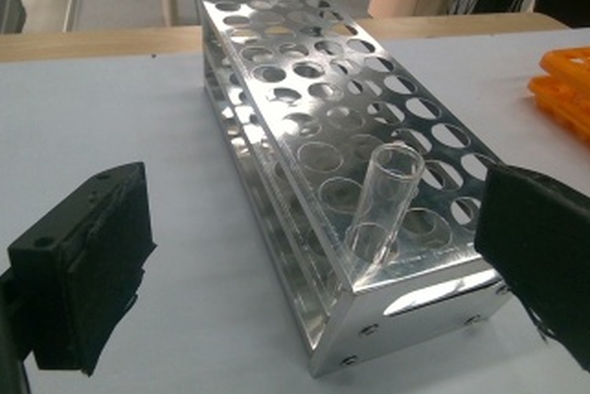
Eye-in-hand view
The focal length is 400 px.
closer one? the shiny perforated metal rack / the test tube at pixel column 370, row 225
test tube

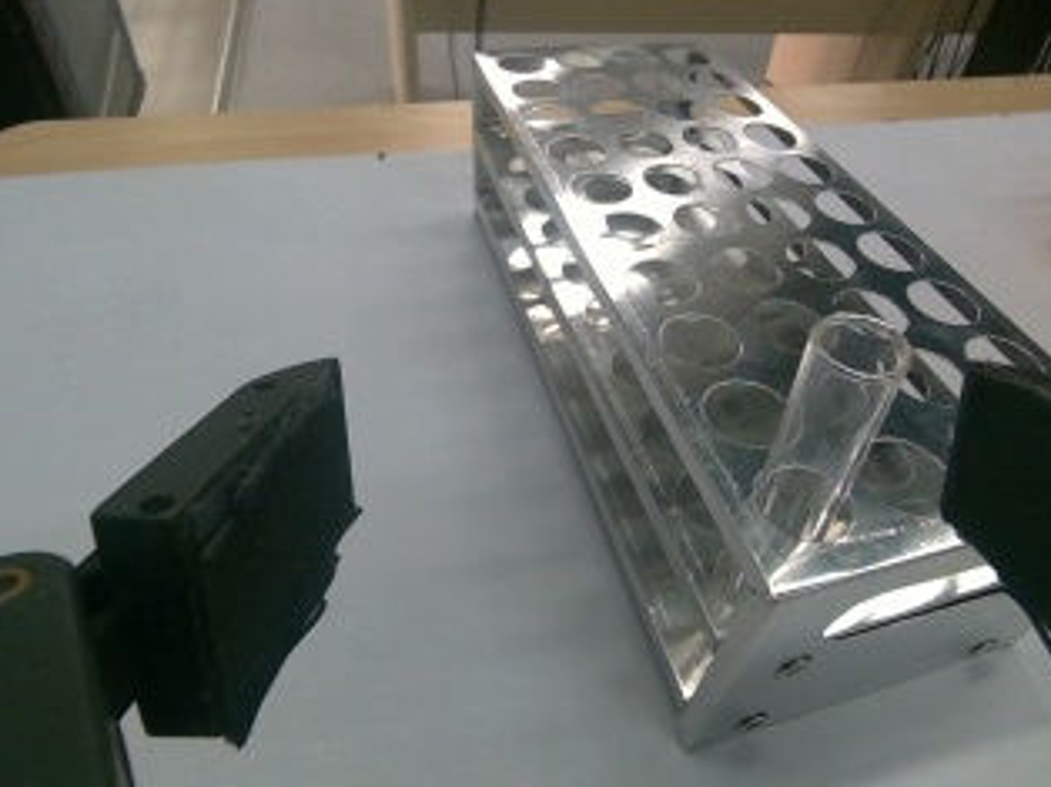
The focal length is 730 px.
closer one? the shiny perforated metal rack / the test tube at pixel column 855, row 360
test tube

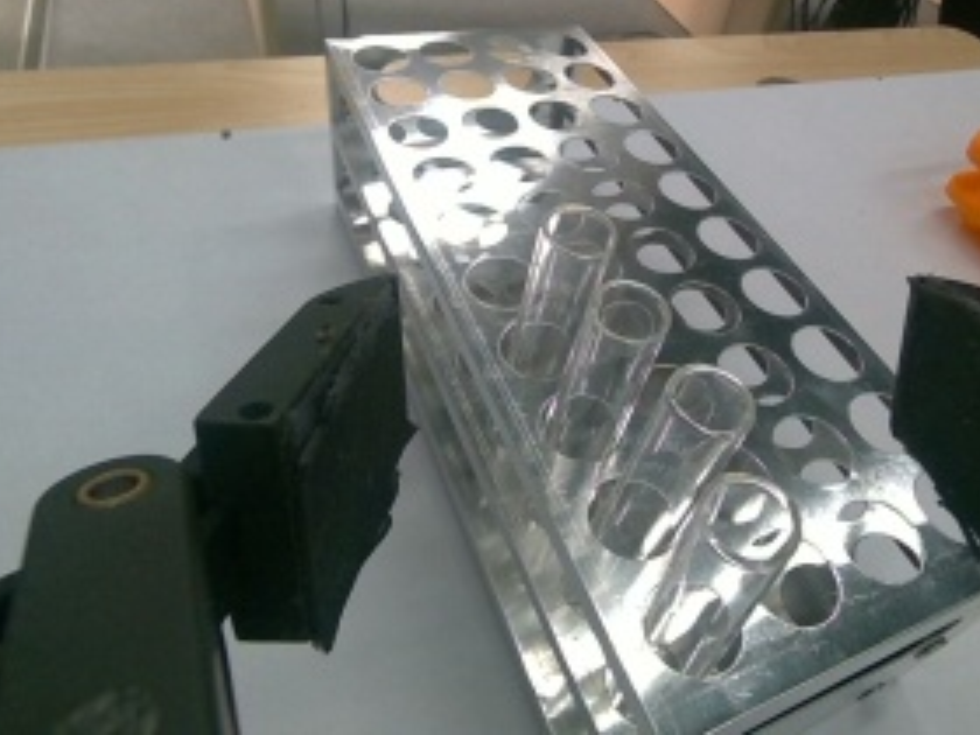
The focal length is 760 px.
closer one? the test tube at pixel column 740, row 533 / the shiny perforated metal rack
test tube

